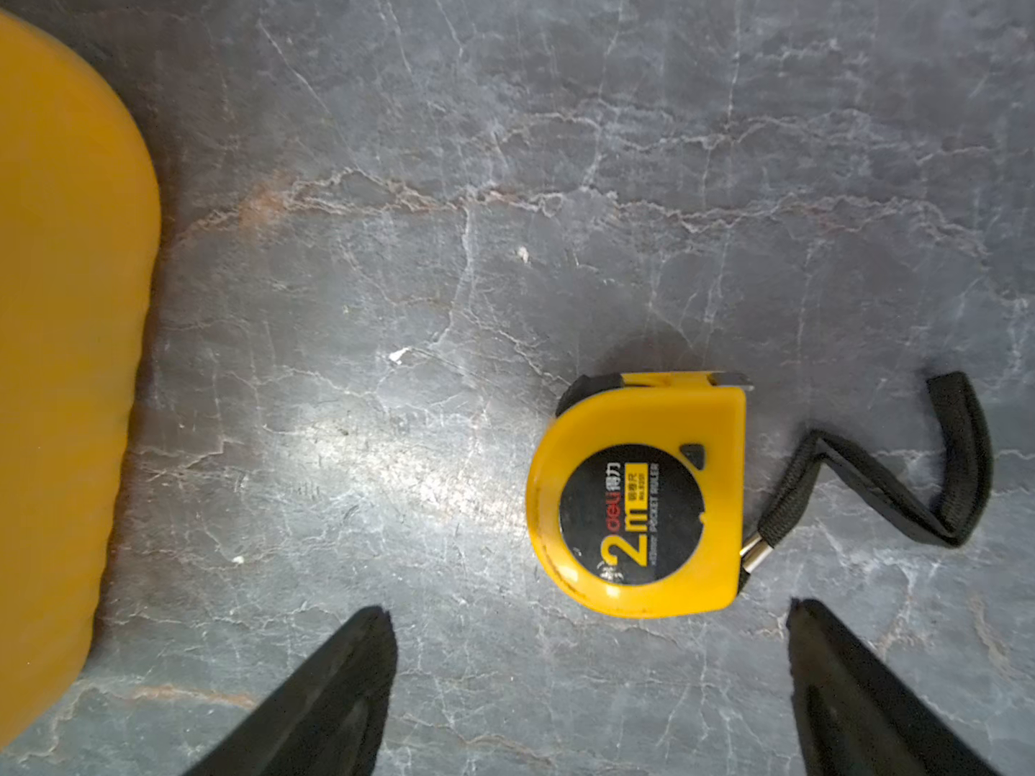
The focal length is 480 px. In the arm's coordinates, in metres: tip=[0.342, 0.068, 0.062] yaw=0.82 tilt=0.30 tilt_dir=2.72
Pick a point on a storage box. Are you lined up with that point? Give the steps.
Storage box: at (19, 327)
Where the gripper would land: (600, 565)
Offset right in the image ≈ -0.133 m
Offset up in the image ≈ 0.055 m
Image right, in the arm's axes = (cos(yaw), sin(yaw)) = (cos(0.82), sin(0.82)) = (0.682, 0.731)
Image up, in the arm's axes = (-sin(yaw), cos(yaw)) = (-0.731, 0.682)
Move = offset right × image right + offset up × image up = -0.133 × (0.682, 0.731) + 0.055 × (-0.731, 0.682) = (-0.131, -0.060) m
New position = tip + move = (0.342, 0.068) + (-0.131, -0.060) = (0.211, 0.008) m
Distance to move = √((-0.131)² + (-0.060)²) = 0.144 m
Lined up (within 0.02 m)? 0.144 ≥ 0.02, so no
